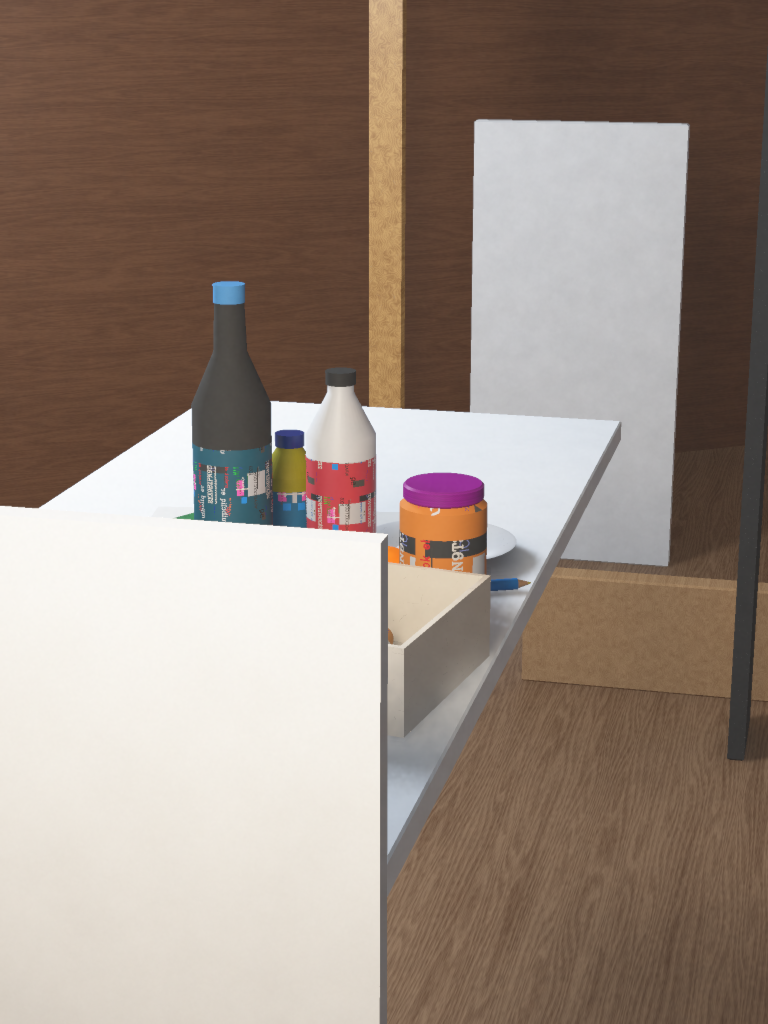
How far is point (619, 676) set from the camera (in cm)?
374.1

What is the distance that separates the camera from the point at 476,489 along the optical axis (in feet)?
5.49

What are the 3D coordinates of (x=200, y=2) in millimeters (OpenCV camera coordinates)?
(-459, -1274, 4695)

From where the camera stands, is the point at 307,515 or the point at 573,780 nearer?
the point at 307,515

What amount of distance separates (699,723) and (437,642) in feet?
7.04

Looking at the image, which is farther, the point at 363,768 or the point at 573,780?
the point at 573,780

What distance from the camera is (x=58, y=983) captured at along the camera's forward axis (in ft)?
4.25

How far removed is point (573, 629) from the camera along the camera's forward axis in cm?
373.7

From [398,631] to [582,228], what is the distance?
2802 mm

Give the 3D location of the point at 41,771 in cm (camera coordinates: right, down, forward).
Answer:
(-22.9, 17.3, 125.4)

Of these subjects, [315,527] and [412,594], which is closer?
[412,594]

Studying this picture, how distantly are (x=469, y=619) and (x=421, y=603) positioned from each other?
0.08m

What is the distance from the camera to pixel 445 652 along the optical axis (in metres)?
1.55

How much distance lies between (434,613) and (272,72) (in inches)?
133.48

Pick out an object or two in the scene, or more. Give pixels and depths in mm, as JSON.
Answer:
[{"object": "bottle", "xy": [341, 460], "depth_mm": 1816}]

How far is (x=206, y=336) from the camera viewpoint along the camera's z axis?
4.93 m

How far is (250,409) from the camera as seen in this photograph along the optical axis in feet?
5.75

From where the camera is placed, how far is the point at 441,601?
65.32 inches
